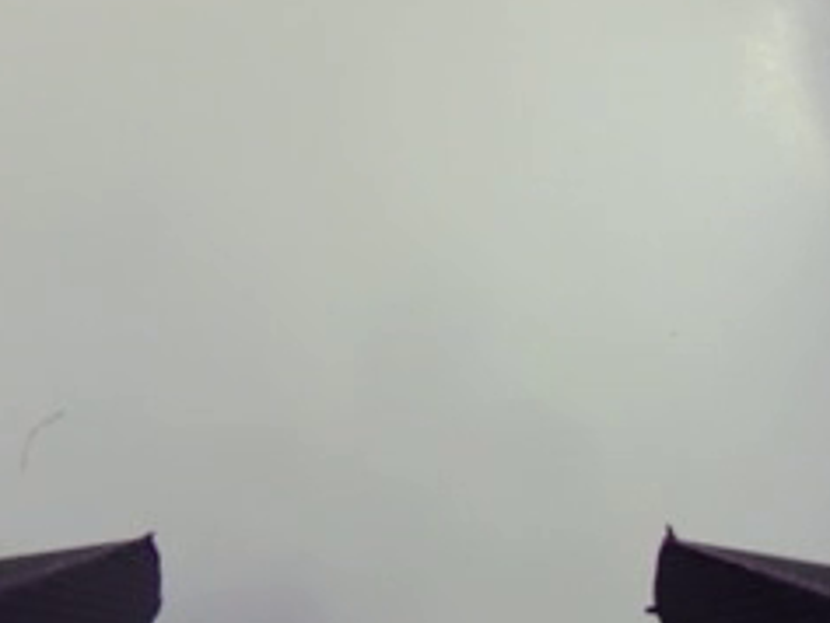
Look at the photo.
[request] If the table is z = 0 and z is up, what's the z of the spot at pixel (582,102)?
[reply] about 0.0 cm
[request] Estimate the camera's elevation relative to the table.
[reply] about 19.3 cm
